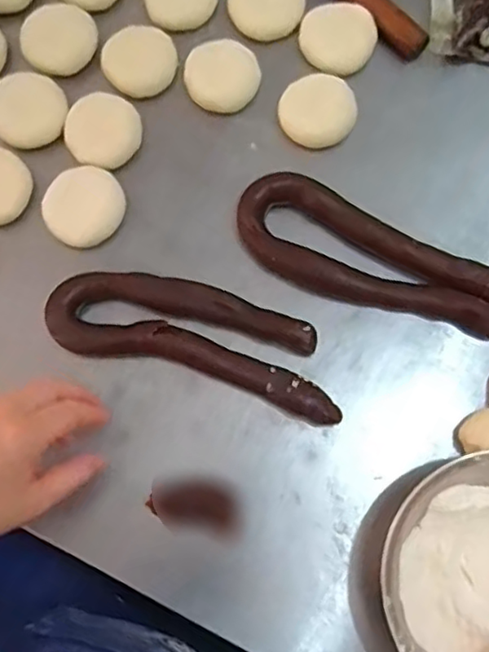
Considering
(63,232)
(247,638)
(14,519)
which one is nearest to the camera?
(14,519)

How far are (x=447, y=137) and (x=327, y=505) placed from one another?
360 millimetres

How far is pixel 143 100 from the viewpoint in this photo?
0.591m

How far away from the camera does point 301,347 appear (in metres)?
0.525

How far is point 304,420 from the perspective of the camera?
52.6cm

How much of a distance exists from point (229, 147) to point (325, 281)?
0.156m

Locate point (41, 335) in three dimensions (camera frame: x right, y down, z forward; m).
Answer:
(-0.172, 0.008, 0.540)

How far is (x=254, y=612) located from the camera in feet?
1.647

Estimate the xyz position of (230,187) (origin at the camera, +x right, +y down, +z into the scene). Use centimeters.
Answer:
(-1.3, -12.4, 57.2)

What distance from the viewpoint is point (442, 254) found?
0.547m

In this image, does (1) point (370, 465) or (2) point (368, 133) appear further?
(2) point (368, 133)

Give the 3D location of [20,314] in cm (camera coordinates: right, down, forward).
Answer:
(-19.0, -0.9, 54.2)

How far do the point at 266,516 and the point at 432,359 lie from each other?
0.192m

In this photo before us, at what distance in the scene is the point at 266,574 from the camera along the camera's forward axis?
508 mm

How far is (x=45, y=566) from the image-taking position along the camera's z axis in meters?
0.521

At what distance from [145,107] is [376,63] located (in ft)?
0.731

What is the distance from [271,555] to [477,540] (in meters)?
0.162

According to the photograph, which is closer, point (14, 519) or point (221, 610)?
point (14, 519)

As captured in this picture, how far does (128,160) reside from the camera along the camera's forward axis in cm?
57.8

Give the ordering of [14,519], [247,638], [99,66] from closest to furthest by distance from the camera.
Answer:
[14,519]
[247,638]
[99,66]

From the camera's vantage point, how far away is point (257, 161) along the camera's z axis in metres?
0.582

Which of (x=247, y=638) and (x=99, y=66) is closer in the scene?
(x=247, y=638)

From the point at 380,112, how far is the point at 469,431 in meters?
0.307
